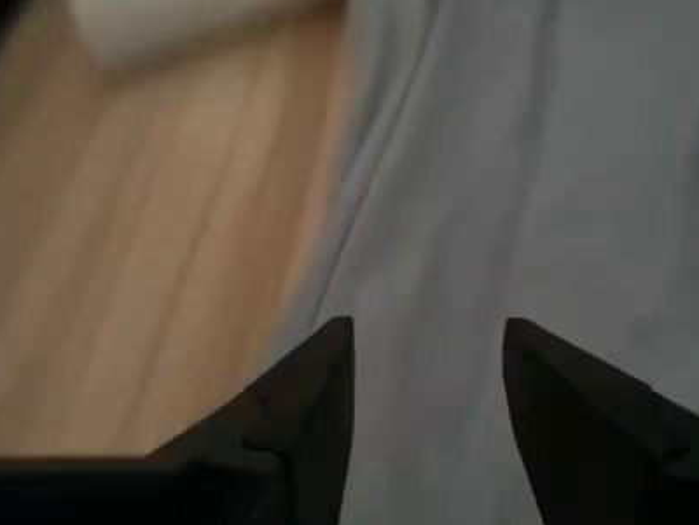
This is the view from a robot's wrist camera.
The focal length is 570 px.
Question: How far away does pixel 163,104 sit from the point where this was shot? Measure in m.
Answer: 0.342 metres

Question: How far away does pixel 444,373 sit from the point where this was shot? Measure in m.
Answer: 0.211 metres

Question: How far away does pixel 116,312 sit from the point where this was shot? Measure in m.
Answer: 0.271 metres

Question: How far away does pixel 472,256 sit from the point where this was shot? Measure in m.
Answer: 0.233 metres

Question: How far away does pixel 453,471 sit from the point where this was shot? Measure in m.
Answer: 0.193 metres

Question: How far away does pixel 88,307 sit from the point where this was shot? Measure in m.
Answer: 0.278 metres

